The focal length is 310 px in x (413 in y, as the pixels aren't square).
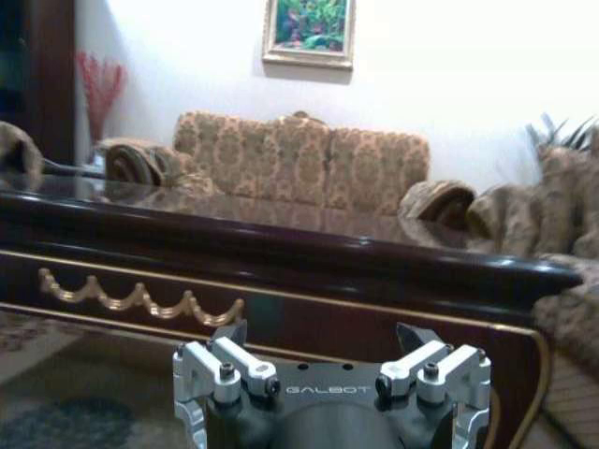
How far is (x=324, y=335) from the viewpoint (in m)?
0.633

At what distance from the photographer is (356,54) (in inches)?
104.27

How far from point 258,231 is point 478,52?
273.2 cm

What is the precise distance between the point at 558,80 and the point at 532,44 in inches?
12.30

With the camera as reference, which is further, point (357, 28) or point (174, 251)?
point (357, 28)

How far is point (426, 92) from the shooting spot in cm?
260.7

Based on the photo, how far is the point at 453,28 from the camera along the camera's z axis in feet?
8.340

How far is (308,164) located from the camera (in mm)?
2422

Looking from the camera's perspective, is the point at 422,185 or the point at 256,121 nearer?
the point at 422,185

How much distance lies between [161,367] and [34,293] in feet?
1.943

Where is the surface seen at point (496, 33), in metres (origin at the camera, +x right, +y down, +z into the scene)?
(1.622, -1.236, 2.507)

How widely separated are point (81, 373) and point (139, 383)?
222 mm

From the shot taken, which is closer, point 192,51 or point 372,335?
point 372,335

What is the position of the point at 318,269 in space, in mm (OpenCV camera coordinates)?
(34, 60, 619)

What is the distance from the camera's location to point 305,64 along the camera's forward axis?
270.1 centimetres

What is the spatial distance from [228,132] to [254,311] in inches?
81.56

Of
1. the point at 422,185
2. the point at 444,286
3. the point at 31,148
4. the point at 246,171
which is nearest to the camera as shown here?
the point at 444,286

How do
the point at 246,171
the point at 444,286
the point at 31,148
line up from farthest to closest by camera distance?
the point at 246,171, the point at 31,148, the point at 444,286

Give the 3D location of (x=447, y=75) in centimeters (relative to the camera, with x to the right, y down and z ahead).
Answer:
(124.7, -99.7, 257.7)

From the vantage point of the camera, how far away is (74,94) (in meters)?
2.928

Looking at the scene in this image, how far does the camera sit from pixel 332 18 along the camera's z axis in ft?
8.650

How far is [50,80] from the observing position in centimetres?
268.3

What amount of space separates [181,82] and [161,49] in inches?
11.82
